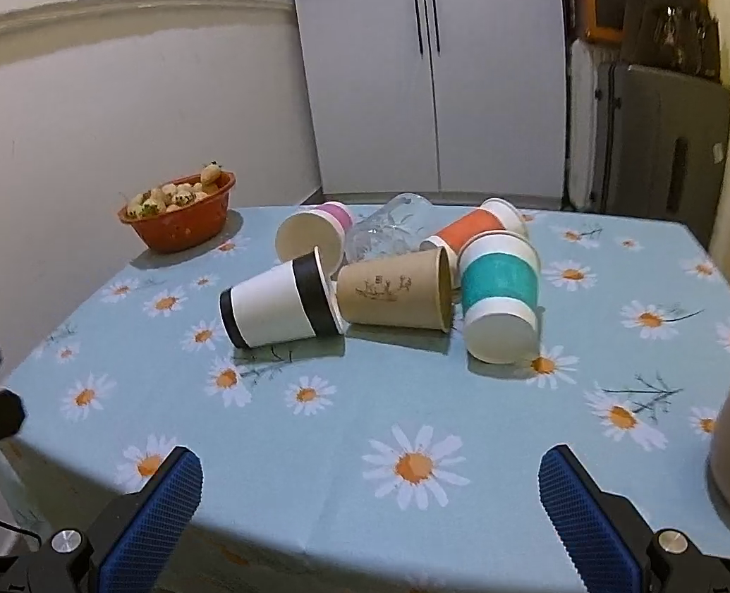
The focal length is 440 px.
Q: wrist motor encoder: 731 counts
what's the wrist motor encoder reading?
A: 731 counts
Q: I need the depth offset of the pink-rimmed cup at (311, 233) relative to the teal-banded cup at (498, 298), please. (Unit: m) No need to be exact.
A: 0.14 meters.
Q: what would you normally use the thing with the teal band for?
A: it's a cup, normally used for holding drinks.
Q: Measure the pink-rimmed cup at (311, 233) to the teal-banded cup at (498, 298), straight line. (Unit: m) No need to be exact.
A: 0.22 meters.
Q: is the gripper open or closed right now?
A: the gripper is open, with its two fingers wide apart.
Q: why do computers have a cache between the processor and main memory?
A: it keeps often-used data close by so the processor spends less time waiting on slower memory.
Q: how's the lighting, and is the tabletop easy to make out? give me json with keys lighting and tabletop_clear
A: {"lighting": "moderate indoor light", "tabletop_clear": true}
